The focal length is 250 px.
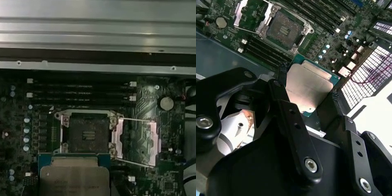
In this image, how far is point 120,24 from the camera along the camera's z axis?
15.75 inches

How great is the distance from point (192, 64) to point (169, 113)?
0.166 meters

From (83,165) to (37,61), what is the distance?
0.345 ft

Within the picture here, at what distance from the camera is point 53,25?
0.384 metres

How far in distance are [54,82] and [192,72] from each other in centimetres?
19.5

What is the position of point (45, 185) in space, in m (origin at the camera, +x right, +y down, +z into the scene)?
(-0.032, 0.053, 0.150)

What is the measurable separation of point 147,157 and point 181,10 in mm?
238

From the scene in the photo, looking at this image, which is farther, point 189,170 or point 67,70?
point 189,170

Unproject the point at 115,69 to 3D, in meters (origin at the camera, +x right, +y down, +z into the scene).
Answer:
(0.015, -0.025, 0.225)

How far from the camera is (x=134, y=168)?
0.383m

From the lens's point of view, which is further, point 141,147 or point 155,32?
point 155,32

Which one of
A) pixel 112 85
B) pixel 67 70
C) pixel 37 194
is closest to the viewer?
pixel 37 194

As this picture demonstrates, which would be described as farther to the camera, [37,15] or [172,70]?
[37,15]

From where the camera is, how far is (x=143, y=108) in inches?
15.06

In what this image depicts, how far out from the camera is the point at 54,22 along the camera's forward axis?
15.13 inches

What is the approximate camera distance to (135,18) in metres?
0.403

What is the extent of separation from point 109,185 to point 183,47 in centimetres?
32.0

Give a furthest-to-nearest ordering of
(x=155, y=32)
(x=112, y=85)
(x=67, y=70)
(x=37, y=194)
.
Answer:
(x=155, y=32) → (x=112, y=85) → (x=67, y=70) → (x=37, y=194)

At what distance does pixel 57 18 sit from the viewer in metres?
0.385

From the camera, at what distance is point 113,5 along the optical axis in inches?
15.65

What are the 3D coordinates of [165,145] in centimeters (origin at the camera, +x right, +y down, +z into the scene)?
(9.9, 7.0, 38.9)

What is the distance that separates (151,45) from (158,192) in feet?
0.740

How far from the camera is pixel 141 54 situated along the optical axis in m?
0.227
